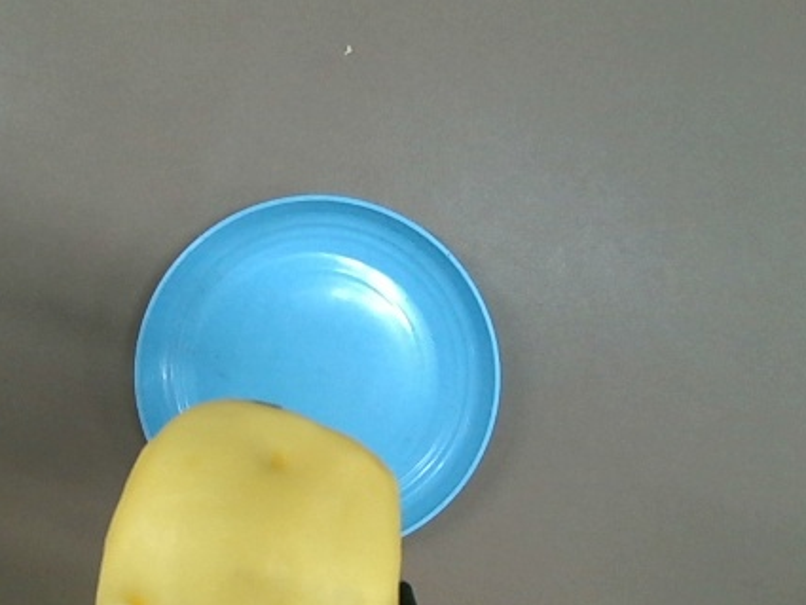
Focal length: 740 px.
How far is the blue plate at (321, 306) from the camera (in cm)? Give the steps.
Physical size ≈ 18.5 cm
Edge pixels: (161, 283), (496, 409)
Size in the image = √((496 - 161)² + (409 - 283)²) = 358 px
Distance from the camera = focal length × physical size / size in the image = 740 × 18.5 / 358 = 38.2 cm
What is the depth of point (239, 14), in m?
0.38
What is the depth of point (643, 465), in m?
0.39
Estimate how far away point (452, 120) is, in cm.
38.1
